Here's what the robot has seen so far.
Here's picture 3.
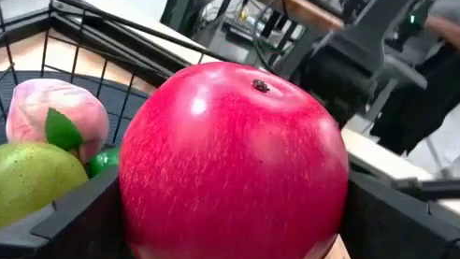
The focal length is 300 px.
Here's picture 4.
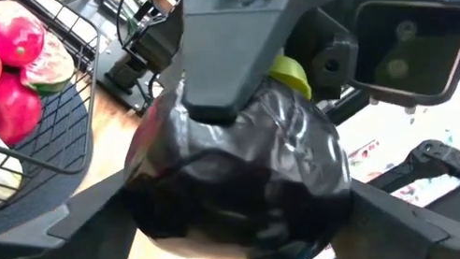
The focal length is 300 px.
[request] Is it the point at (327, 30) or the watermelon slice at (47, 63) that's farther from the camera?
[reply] The watermelon slice at (47, 63)
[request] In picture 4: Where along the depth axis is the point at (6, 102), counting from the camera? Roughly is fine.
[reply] Roughly 30 cm
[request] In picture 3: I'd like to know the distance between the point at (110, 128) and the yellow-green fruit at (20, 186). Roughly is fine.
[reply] Roughly 15 cm
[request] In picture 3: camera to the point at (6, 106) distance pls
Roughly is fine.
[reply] Roughly 28 cm
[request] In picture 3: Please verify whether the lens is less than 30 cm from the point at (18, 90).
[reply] Yes
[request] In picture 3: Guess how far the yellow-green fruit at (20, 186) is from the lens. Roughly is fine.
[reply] Roughly 17 cm
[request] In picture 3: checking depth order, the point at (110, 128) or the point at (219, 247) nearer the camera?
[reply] The point at (219, 247)
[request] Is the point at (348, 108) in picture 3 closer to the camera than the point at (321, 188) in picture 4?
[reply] No
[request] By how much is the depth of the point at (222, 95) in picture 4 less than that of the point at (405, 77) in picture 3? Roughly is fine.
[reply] 151 cm
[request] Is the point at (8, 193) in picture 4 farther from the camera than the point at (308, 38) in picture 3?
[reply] No
